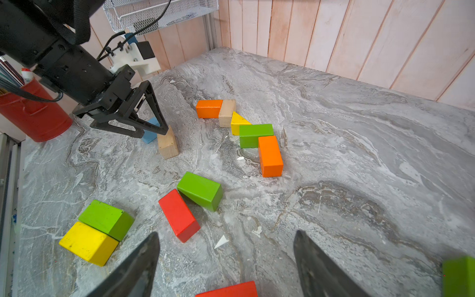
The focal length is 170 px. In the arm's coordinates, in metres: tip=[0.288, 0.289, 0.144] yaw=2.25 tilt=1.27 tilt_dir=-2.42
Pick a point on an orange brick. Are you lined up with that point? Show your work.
Orange brick: at (269, 152)
Going straight down, the gripper lands at: (242, 284)
Offset right in the picture: about 0.053 m
Offset up in the picture: about 0.151 m
Picture right, in the arm's axes = (cos(yaw), sin(yaw)) = (cos(2.25), sin(2.25)) = (-0.628, 0.778)
Picture up, in the arm's axes = (-sin(yaw), cos(yaw)) = (-0.778, -0.628)
Move = offset right * picture right + offset up * picture up = 0.053 * (-0.628, 0.778) + 0.151 * (-0.778, -0.628) = (-0.151, -0.054) m
Target = tip + move = (0.288, 0.289) + (-0.151, -0.054) = (0.137, 0.235) m
Distance to move = sqrt((-0.151)^2 + (-0.054)^2) = 0.160 m
Lined up (within 0.02 m)? 0.160 >= 0.02, so no
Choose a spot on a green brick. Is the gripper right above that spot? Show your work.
Green brick: at (101, 215)
Going straight down, the gripper lands at: (242, 284)
Offset right in the picture: about -0.186 m
Offset up in the picture: about 0.067 m
Picture right, in the arm's axes = (cos(yaw), sin(yaw)) = (cos(2.25), sin(2.25)) = (-0.628, 0.778)
Picture up, in the arm's axes = (-sin(yaw), cos(yaw)) = (-0.778, -0.628)
Move = offset right * picture right + offset up * picture up = -0.186 * (-0.628, 0.778) + 0.067 * (-0.778, -0.628) = (0.065, -0.187) m
Target = tip + move = (0.288, 0.289) + (0.065, -0.187) = (0.353, 0.102) m
Distance to move = sqrt(0.065^2 + (-0.187)^2) = 0.198 m
Lined up (within 0.02 m)? 0.198 >= 0.02, so no
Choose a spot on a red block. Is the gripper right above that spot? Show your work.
Red block: at (185, 226)
Going straight down, the gripper lands at: (242, 284)
Offset right in the picture: about -0.066 m
Offset up in the picture: about 0.051 m
Picture right, in the arm's axes = (cos(yaw), sin(yaw)) = (cos(2.25), sin(2.25)) = (-0.628, 0.778)
Picture up, in the arm's axes = (-sin(yaw), cos(yaw)) = (-0.778, -0.628)
Move = offset right * picture right + offset up * picture up = -0.066 * (-0.628, 0.778) + 0.051 * (-0.778, -0.628) = (0.002, -0.083) m
Target = tip + move = (0.288, 0.289) + (0.002, -0.083) = (0.290, 0.206) m
Distance to move = sqrt(0.002^2 + (-0.083)^2) = 0.083 m
Lined up (within 0.02 m)? 0.083 >= 0.02, so no
